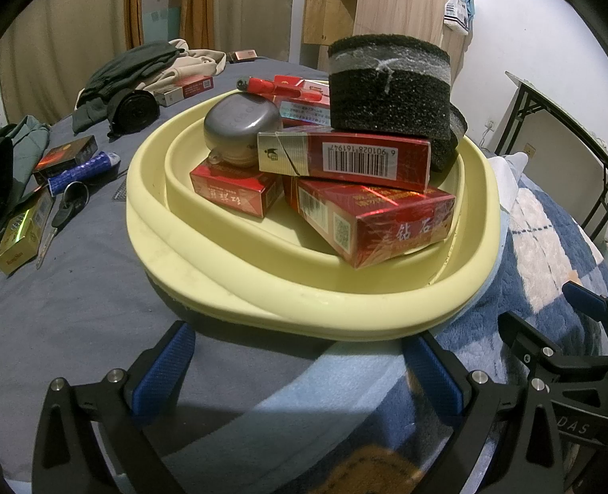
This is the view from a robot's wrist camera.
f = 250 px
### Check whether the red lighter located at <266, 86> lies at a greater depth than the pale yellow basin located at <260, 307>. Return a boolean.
true

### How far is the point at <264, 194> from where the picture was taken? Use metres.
around 0.129 metres

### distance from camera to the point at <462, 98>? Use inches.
around 61.4 inches

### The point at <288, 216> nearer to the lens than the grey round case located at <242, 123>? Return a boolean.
false

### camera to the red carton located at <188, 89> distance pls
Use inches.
around 11.0 inches

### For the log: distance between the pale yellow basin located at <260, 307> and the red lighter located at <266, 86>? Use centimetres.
around 12.3 centimetres

